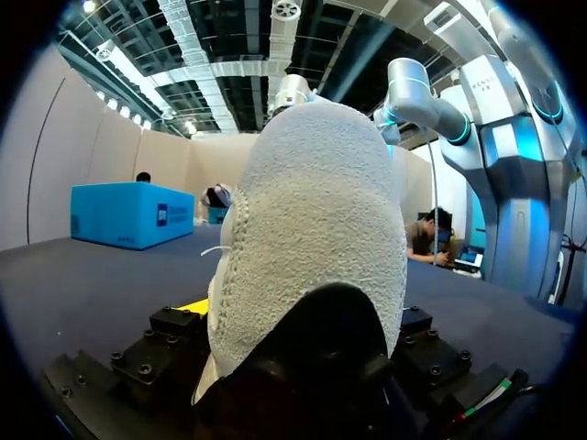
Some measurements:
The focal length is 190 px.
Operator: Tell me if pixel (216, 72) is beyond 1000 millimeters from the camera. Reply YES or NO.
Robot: YES
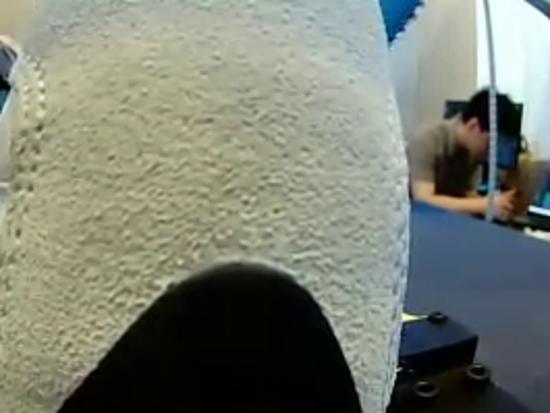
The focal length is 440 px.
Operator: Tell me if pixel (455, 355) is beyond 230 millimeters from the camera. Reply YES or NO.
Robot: NO
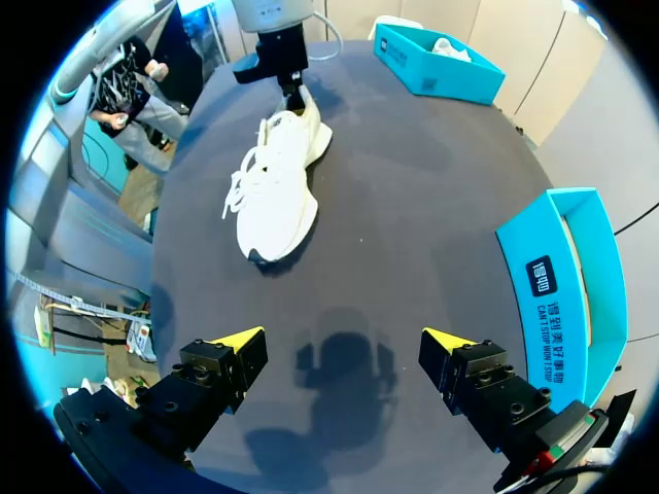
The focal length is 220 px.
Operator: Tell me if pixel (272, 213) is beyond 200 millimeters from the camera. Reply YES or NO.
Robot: YES
